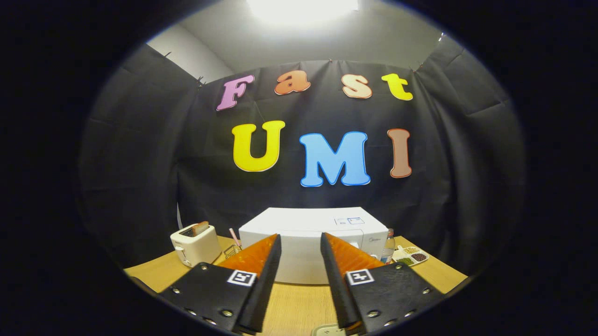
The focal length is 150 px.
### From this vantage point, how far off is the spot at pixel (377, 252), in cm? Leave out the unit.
31.5

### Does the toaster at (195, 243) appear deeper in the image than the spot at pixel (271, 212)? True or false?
False

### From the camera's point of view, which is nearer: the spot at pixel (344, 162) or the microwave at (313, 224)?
microwave at (313, 224)

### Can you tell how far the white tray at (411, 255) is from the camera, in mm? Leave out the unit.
423

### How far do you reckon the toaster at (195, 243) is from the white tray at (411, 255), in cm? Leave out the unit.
82.5

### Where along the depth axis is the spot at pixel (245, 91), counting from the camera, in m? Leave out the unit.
0.826

